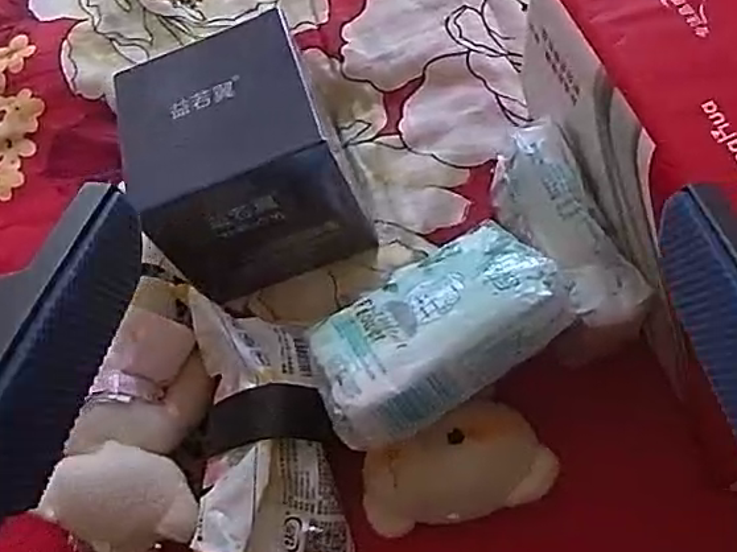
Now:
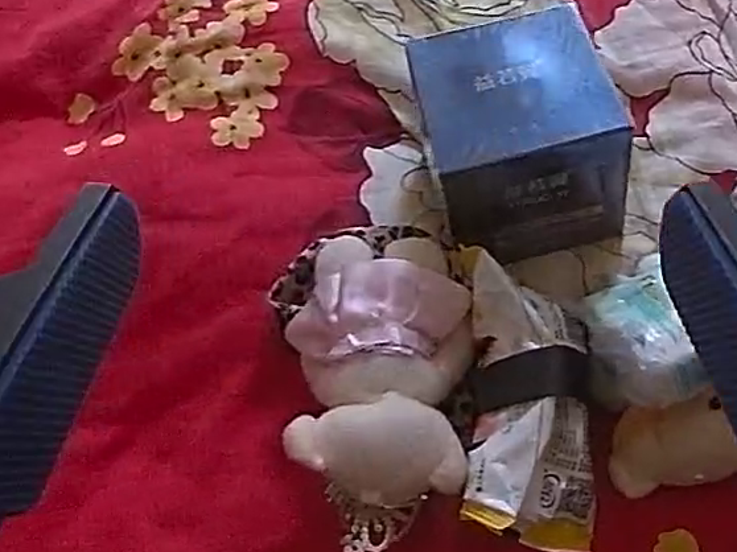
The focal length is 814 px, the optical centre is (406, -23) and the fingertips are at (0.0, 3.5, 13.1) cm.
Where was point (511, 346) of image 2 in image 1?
[231, 386]
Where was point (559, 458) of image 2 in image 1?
[296, 501]
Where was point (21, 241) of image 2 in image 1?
out of view
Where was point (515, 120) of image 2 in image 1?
[212, 145]
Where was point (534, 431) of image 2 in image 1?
[250, 476]
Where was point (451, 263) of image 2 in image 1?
[177, 301]
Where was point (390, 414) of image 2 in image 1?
[109, 464]
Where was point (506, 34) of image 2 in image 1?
[207, 52]
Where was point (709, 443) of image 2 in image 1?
[457, 479]
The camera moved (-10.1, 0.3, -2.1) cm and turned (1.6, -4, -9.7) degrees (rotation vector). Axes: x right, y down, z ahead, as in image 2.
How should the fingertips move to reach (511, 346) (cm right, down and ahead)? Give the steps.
In image 1: (231, 386)
Lens distortion: too large to triangulate
Depth: about 26.4 cm
Right of the camera: about 3.7 cm
Down from the camera: about 13.0 cm
Offset = (right, down, depth) - fingertips = (3.7, 13.0, 26.4) - (0.0, 3.5, 13.1) = (3.7, 9.5, 13.3) cm
Would closing now pinch that exact spot? no
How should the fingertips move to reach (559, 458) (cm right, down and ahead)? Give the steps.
In image 1: (296, 501)
Lens distortion: too large to triangulate
Depth: about 23.9 cm
Right of the camera: about 5.2 cm
Down from the camera: about 16.4 cm
Offset = (right, down, depth) - fingertips = (5.2, 16.4, 23.9) - (0.0, 3.5, 13.1) = (5.2, 12.9, 10.8) cm
Would closing now pinch that exact spot? no
